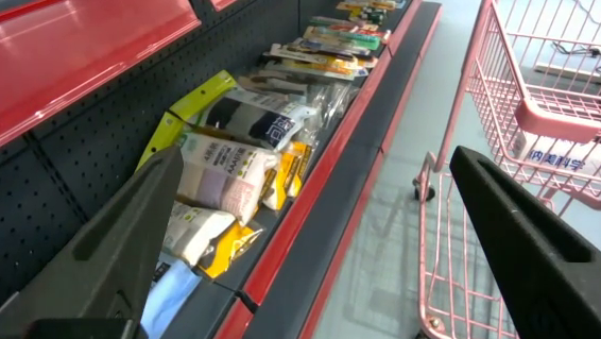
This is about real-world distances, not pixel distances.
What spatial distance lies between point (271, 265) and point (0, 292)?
367 mm

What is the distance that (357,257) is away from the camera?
1110mm

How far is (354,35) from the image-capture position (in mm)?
1062

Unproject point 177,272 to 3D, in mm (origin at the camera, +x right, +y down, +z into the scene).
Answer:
(-164, 139, 469)

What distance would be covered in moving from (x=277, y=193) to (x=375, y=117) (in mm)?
925

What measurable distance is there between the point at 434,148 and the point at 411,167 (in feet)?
0.583

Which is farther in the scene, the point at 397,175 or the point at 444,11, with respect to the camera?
the point at 444,11

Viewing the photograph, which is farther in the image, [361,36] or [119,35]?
[361,36]

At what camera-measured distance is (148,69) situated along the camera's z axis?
2.048ft

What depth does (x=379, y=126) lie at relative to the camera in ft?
4.498

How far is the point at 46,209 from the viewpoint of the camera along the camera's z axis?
498 mm

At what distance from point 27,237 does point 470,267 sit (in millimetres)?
1130

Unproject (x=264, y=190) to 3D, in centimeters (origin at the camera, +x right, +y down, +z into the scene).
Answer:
(-5.7, 3.6, 58.0)

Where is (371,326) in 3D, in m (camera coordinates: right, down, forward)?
(0.195, 0.431, 0.959)

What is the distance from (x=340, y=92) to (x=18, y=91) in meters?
0.715

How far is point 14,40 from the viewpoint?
0.141m

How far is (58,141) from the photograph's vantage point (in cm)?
50.9

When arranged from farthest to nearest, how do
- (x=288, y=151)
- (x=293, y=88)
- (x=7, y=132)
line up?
(x=293, y=88) > (x=288, y=151) > (x=7, y=132)

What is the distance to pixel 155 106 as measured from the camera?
0.663 metres

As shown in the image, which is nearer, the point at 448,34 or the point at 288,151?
the point at 288,151

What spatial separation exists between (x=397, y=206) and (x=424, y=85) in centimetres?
85.7

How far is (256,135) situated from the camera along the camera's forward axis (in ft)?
1.947

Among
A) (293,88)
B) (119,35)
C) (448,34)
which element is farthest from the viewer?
(448,34)
